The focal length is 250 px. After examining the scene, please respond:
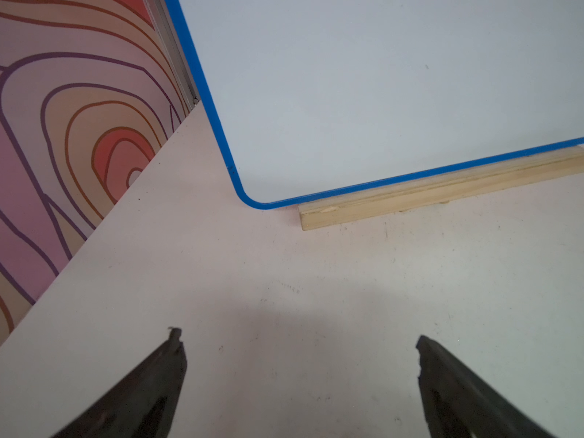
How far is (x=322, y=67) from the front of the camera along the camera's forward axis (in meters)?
0.12

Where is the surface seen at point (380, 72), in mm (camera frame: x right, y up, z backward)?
(46, 71, -124)

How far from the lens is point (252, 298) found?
180 mm

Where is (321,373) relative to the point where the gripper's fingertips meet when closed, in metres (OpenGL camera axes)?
(0.015, -0.037, -0.051)

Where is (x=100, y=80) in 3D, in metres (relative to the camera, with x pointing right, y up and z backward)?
(-0.220, 0.149, -0.284)

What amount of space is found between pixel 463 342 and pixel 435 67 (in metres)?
0.15

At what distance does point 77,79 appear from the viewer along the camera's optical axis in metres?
0.26

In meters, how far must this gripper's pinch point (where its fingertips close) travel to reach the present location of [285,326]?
0.07

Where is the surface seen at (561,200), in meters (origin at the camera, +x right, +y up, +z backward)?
(0.227, 0.015, -0.200)

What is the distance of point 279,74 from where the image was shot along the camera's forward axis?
0.12 m

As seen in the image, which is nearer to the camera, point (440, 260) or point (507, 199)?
point (440, 260)

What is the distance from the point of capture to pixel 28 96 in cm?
22.2

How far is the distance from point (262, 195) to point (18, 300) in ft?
0.78

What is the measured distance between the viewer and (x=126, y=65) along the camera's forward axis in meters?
0.31

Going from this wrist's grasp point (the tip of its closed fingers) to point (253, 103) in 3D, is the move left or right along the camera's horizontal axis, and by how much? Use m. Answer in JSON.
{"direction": "left", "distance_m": 0.022}

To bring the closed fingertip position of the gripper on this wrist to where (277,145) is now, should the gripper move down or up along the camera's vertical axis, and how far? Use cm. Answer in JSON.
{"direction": "up", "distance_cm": 8.9}

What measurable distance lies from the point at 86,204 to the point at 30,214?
0.05 m

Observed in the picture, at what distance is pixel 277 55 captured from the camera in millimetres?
114

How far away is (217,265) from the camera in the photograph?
0.657 ft

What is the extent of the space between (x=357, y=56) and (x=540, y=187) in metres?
0.21

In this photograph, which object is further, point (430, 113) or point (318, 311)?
point (318, 311)

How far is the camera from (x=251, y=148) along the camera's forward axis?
0.465ft

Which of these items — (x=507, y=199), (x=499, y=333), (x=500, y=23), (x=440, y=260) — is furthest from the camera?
(x=507, y=199)

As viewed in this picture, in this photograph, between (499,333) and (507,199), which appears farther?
(507,199)

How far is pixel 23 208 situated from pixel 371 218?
30.9 cm

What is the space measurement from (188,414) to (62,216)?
23.1cm

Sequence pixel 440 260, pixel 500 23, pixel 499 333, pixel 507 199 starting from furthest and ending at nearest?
pixel 507 199 > pixel 440 260 > pixel 499 333 > pixel 500 23
